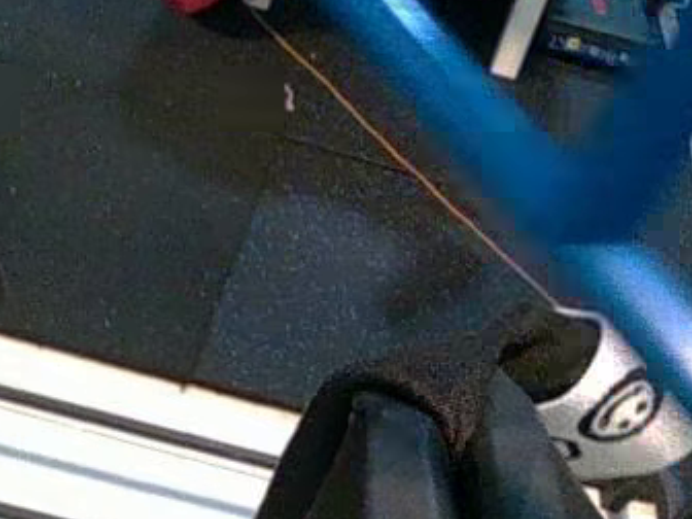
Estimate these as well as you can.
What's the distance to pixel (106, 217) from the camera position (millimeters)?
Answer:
1009 millimeters.
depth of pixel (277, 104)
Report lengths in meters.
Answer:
Its depth is about 1.215 meters.
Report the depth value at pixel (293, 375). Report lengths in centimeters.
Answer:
About 92.3 centimeters from the camera.
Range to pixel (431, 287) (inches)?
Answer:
Maybe 41.3 inches.
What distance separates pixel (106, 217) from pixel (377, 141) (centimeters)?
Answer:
41.1 centimeters
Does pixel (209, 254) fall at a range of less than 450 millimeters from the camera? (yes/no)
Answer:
no
